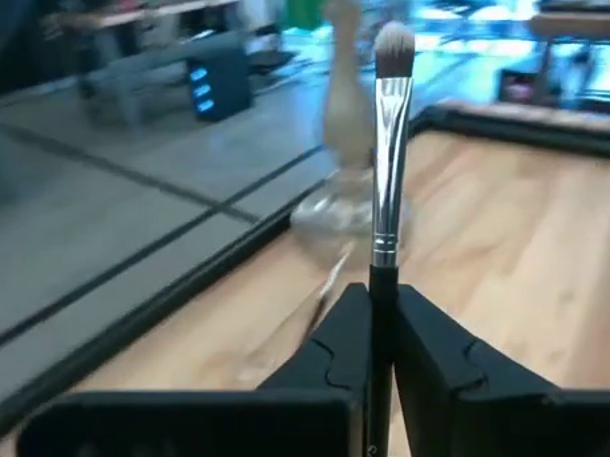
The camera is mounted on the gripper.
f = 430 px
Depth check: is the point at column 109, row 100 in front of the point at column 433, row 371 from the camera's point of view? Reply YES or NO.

NO

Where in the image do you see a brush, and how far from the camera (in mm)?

column 383, row 161, 96 millimetres

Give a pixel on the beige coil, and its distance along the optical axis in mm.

I can't see the beige coil here.

